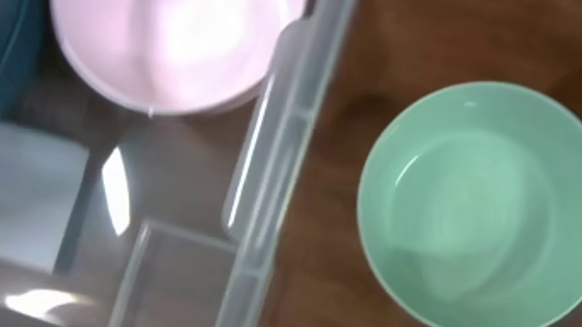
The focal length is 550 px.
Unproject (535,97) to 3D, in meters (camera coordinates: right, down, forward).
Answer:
(0.114, -0.031, 0.248)

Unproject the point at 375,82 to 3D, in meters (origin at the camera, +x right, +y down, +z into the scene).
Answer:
(0.048, -0.045, 0.308)

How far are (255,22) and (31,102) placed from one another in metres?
0.13

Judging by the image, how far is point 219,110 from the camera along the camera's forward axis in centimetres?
30.8

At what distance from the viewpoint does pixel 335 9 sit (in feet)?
1.00

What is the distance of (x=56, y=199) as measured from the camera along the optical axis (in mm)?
316

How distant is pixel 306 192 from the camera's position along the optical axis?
0.30 m

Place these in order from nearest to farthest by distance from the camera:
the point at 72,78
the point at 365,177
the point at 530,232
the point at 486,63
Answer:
the point at 365,177, the point at 530,232, the point at 486,63, the point at 72,78

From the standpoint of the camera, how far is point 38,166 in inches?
12.60

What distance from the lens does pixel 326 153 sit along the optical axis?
11.96 inches

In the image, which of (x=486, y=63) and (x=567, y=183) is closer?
(x=567, y=183)

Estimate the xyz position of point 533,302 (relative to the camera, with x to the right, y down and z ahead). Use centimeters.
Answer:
(12.1, 6.9, 25.7)

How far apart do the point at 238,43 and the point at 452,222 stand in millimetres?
149

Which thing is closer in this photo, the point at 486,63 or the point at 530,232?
the point at 530,232

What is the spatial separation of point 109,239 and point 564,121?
9.52 inches

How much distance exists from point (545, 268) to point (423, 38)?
0.469 feet

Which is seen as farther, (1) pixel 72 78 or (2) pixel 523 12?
(1) pixel 72 78

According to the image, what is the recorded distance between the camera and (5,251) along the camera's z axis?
12.37 inches

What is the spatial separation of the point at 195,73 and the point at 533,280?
0.21m

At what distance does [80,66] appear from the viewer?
26.8 centimetres

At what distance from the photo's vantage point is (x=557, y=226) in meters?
0.27

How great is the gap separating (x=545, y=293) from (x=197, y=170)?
194 mm

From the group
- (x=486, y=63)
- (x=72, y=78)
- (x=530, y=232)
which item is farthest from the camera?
(x=72, y=78)
